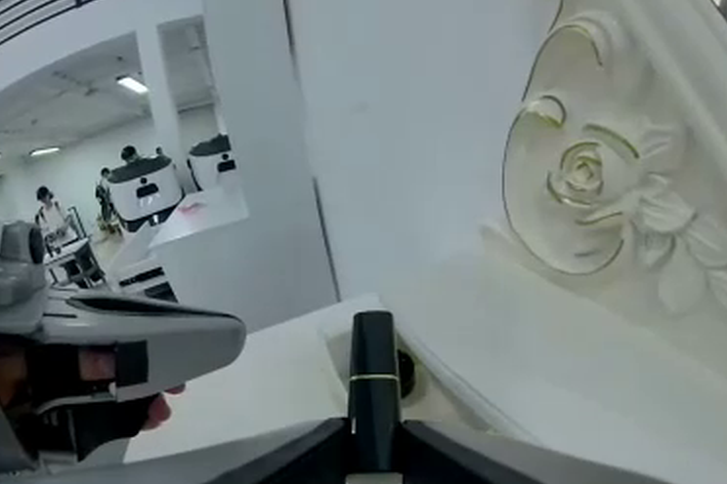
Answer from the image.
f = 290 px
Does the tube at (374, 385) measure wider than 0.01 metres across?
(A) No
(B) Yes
B
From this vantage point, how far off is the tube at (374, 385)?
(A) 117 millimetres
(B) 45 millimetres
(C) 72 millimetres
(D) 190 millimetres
A
